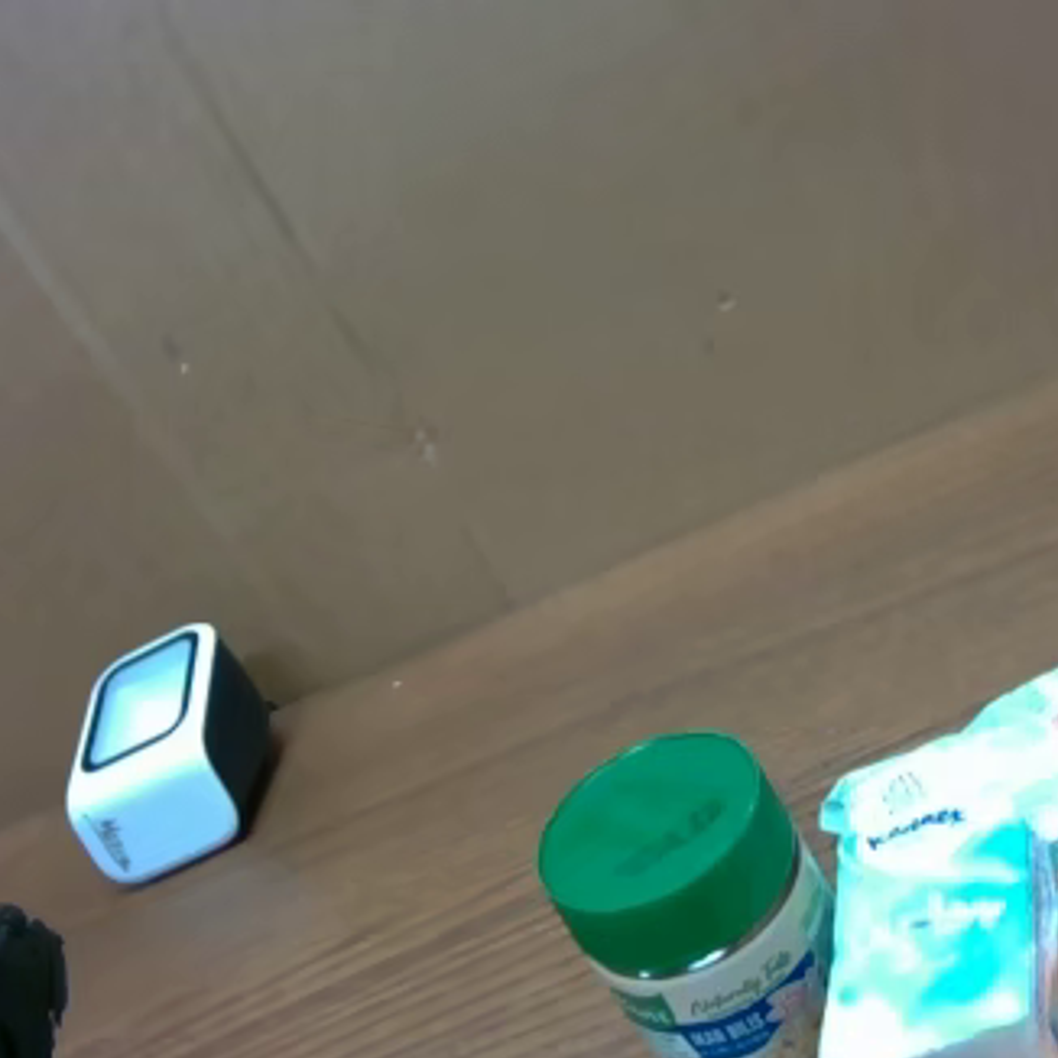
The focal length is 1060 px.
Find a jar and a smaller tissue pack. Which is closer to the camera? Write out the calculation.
Jar: pixel (679, 871), depth ≈ 25.4 cm
Smaller tissue pack: pixel (939, 1036), depth ≈ 22.6 cm
Compare the depths: 22.6 < 25.4
Closer to the camera: smaller tissue pack
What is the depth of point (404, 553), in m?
0.657
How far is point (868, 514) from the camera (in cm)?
55.0
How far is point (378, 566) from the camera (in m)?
0.663
